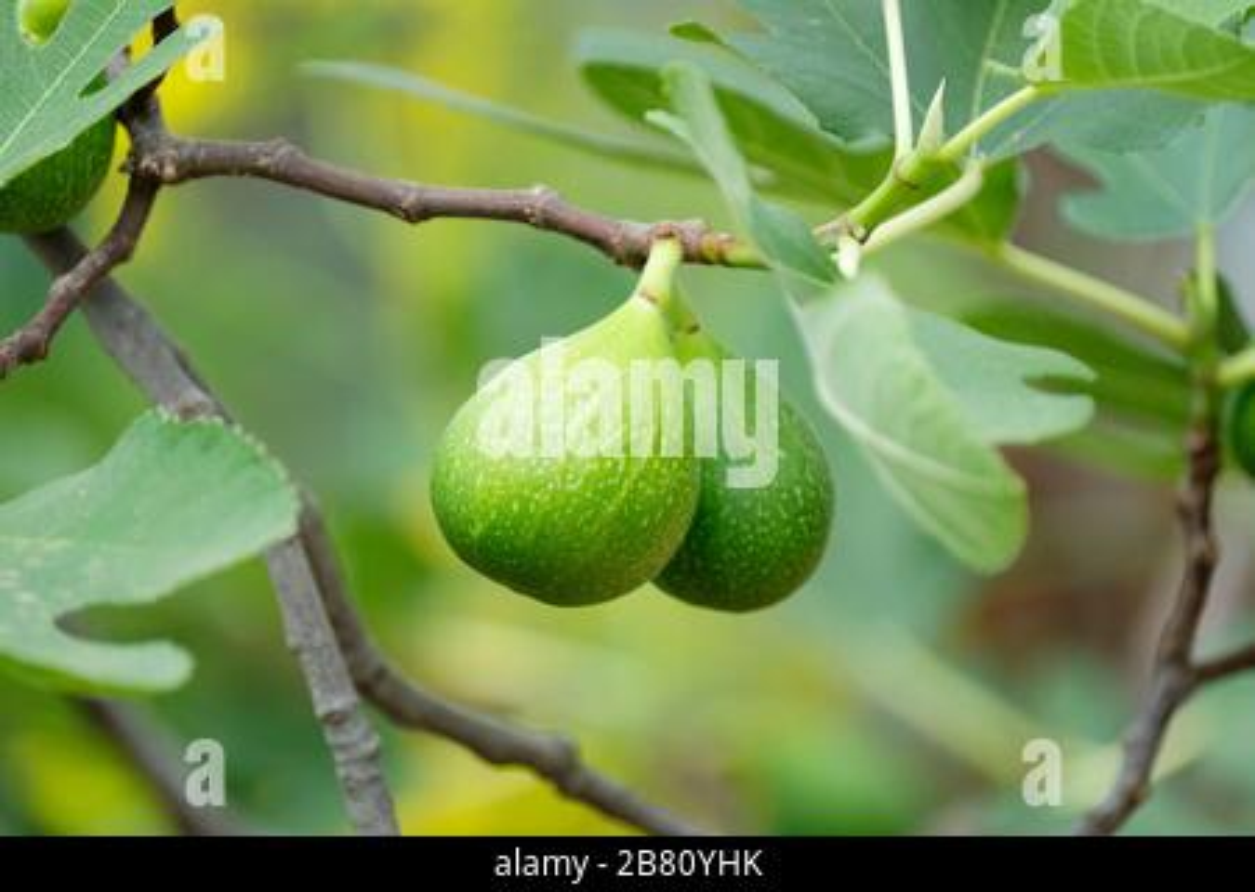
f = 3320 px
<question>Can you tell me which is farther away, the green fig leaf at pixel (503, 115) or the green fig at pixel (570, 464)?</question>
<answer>The green fig leaf is further.</answer>
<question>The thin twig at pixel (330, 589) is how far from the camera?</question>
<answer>I'd say 597 millimetres.</answer>
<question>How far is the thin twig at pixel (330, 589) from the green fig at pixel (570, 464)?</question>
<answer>It comes to 107 millimetres.</answer>
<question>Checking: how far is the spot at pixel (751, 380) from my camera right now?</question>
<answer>Roughly 532 millimetres.</answer>
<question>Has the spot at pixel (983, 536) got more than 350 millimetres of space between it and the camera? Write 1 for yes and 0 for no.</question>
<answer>1</answer>
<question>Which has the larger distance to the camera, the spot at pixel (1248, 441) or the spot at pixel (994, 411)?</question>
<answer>That would be the spot at pixel (1248, 441).</answer>
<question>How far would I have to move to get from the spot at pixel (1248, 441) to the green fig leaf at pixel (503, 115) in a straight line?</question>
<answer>Best guess: 160 millimetres.</answer>
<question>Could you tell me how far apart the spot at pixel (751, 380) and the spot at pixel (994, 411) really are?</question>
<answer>Looks like 83 millimetres.</answer>
